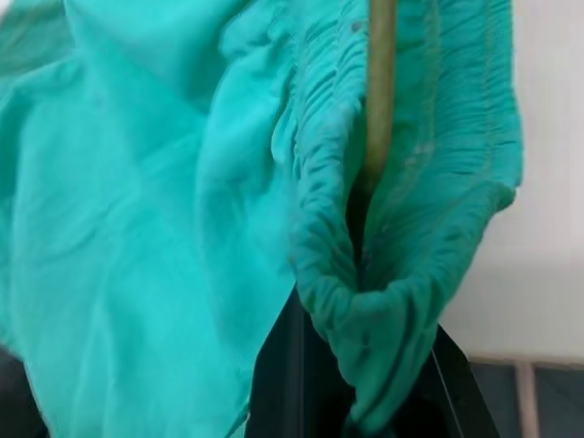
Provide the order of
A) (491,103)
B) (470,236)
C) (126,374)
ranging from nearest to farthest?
(470,236) < (491,103) < (126,374)

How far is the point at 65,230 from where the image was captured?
189 mm

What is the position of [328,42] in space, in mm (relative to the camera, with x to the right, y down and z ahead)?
(8, -37, 86)

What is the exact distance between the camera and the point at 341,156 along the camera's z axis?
65mm

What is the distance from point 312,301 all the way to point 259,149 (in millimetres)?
65

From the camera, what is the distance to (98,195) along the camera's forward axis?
18.1 cm

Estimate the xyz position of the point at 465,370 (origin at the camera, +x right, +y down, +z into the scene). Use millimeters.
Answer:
(27, 24, 62)

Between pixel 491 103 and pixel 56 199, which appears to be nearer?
pixel 491 103

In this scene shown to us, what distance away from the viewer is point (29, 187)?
0.194 metres

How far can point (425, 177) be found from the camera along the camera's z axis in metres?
0.085

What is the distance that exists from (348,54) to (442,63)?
3.7cm

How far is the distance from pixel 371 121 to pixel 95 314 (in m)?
0.154

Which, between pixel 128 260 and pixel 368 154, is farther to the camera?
pixel 128 260

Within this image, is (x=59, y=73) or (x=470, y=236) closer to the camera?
(x=470, y=236)

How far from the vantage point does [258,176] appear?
117mm

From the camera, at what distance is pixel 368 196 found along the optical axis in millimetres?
74

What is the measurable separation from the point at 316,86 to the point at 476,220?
4.0 centimetres

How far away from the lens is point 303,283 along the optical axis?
62mm

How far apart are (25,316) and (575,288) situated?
255mm

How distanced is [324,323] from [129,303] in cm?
13.1

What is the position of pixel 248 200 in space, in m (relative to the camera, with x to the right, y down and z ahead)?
(-0.012, -0.005, 0.120)

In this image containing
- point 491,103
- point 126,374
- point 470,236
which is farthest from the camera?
point 126,374

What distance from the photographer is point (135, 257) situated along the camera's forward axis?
0.564 ft
